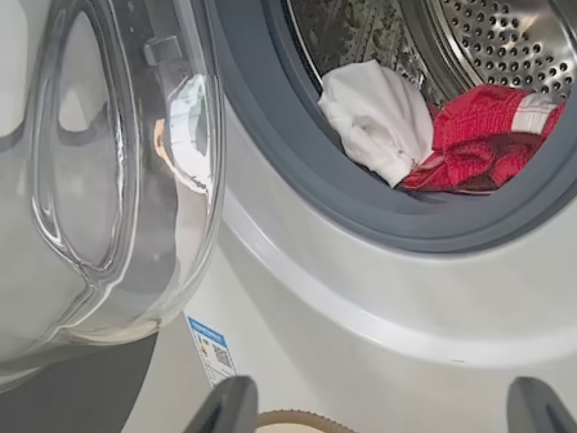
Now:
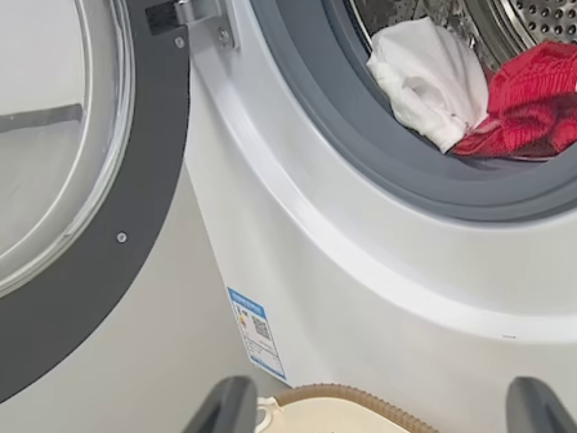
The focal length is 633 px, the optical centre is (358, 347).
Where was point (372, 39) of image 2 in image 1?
[322, 79]
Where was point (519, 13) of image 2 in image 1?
[465, 51]
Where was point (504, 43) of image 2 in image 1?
[452, 78]
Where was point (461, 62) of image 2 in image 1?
[407, 102]
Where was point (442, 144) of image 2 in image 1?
[391, 180]
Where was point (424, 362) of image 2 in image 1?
[380, 386]
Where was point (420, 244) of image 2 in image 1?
[372, 273]
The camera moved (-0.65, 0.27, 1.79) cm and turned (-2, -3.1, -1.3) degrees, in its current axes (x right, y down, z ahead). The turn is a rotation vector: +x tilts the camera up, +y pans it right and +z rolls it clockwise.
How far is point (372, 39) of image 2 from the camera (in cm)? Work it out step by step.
Match in image 1: (322, 79)
Lens distortion: small
With the camera's turn undone = (322, 79) rotated by (2, 3.1, 1.3) degrees = (362, 53)
Disparity in y = 53 - 39 = 14 px
Pixels from centre = 53 - 347 = -294 px
Depth = (focal length * move down - pixels from centre * move ahead) / disparity = (633 * 0.27 - (-294) * 1.79) / 14 = (170.91 - (-526.26)) / 14 = 697.17 / 14 = 49.8 cm
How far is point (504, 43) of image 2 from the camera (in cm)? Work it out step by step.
Match in image 1: (452, 78)
Lens distortion: small
With the camera's turn undone = (452, 78) rotated by (2, 3.1, 1.3) degrees = (496, 51)
Disparity in x = 496 - 504 = -8 px, too small to triangulate
Depth ≈ 71.4 cm
